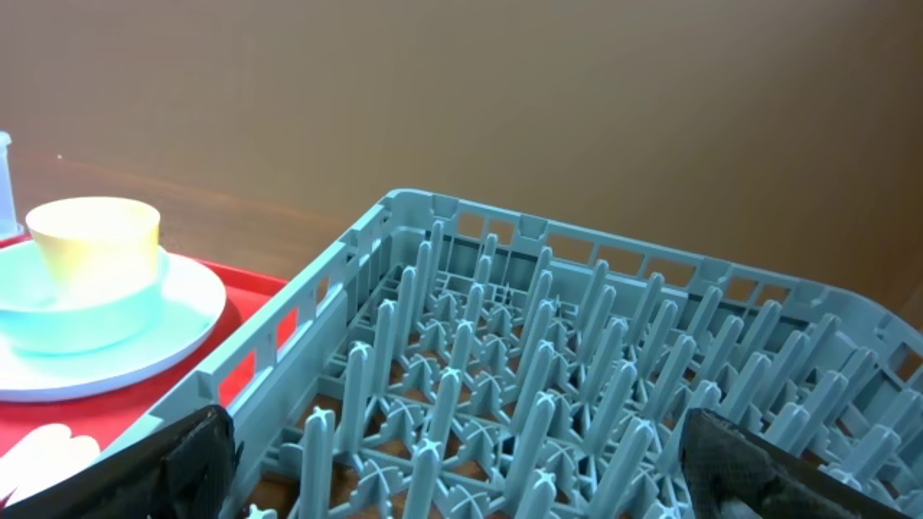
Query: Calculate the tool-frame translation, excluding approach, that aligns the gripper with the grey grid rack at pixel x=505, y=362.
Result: 38 millimetres to the right, 165 millimetres down
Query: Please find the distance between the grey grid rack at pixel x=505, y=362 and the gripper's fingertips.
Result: 295 millimetres
